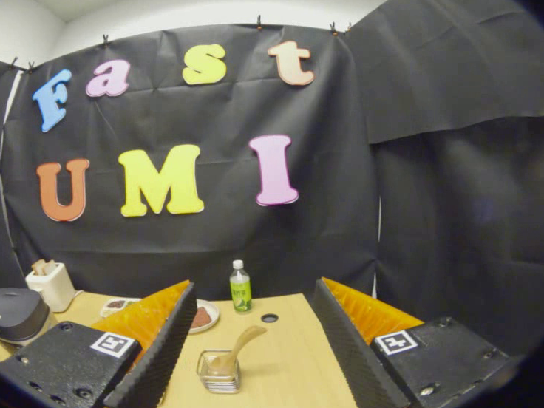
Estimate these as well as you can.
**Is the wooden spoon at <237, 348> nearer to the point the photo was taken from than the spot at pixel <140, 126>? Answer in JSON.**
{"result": true}

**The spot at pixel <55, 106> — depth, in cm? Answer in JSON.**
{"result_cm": 65.4}

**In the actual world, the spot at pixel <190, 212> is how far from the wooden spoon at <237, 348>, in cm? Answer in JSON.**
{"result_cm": 63.4}

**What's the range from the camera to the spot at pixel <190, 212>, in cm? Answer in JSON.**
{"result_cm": 87.3}

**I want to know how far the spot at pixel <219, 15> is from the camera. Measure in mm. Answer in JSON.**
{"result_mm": 803}

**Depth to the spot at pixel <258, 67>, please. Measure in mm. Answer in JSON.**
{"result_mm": 864}

